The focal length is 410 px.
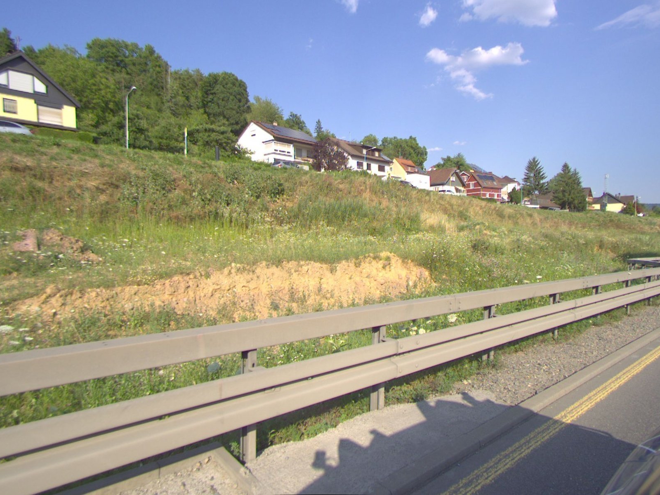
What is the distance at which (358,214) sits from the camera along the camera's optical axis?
28301 millimetres

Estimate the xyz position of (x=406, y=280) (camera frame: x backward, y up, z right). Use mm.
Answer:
(-11619, -891, 2167)

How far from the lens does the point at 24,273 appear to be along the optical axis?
7.17m

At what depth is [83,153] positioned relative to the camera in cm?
2389

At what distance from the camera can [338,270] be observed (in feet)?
36.0

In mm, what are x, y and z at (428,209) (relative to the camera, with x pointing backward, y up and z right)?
(-40353, 3585, 9725)

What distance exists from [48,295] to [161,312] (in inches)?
69.5

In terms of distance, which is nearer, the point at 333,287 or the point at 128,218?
the point at 333,287

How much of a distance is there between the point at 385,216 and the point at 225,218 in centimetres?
1298

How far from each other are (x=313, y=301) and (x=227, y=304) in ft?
7.08

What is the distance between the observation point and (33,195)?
55.2 ft

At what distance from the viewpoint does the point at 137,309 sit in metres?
6.93

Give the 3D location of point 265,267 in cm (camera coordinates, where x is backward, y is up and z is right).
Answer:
(-965, -46, -151)

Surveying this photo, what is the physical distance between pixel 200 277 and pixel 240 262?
1.23 meters

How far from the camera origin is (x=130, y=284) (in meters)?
7.65

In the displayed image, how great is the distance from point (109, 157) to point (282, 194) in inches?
420

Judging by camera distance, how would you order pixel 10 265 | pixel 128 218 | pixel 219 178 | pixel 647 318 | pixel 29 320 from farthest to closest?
pixel 219 178 → pixel 128 218 → pixel 10 265 → pixel 647 318 → pixel 29 320

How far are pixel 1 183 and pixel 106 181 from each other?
476 cm

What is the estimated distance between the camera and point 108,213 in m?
18.7

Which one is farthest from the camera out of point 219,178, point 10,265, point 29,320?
point 219,178

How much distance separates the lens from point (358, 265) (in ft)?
38.4

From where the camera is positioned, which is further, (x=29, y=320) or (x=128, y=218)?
(x=128, y=218)
